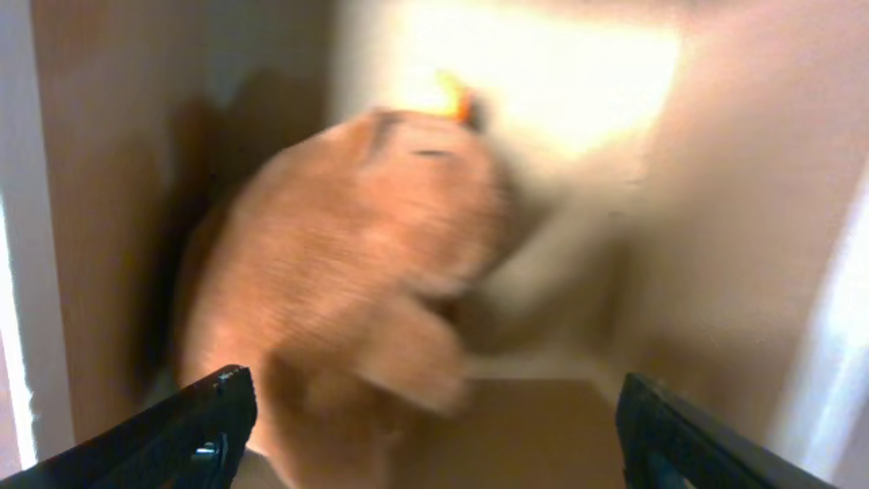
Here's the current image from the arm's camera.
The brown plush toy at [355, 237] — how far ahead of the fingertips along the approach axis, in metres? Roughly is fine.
Approx. 0.03 metres

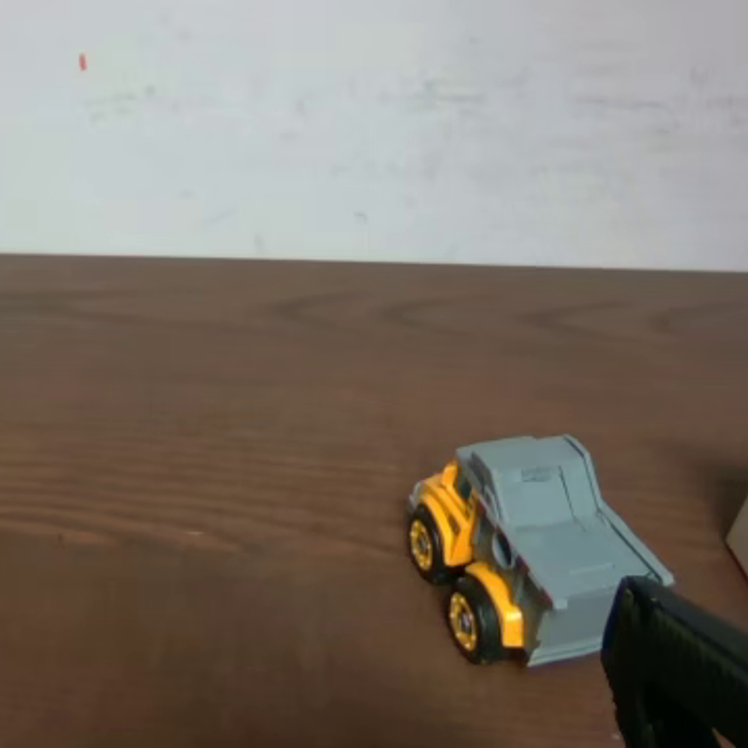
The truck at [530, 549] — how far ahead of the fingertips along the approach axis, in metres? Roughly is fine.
Approx. 0.12 metres

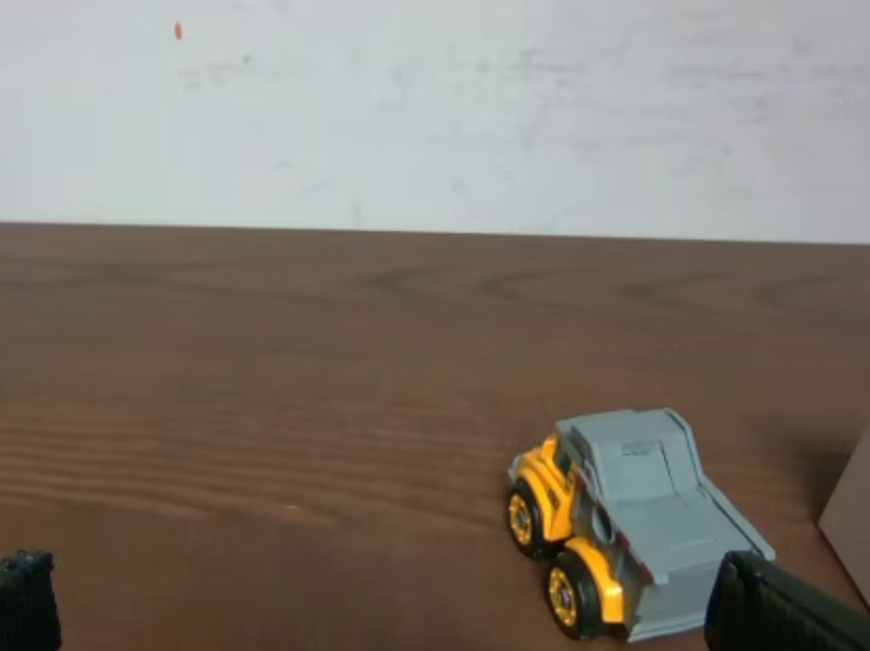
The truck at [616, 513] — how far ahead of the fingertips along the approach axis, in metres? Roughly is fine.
Approx. 0.12 metres

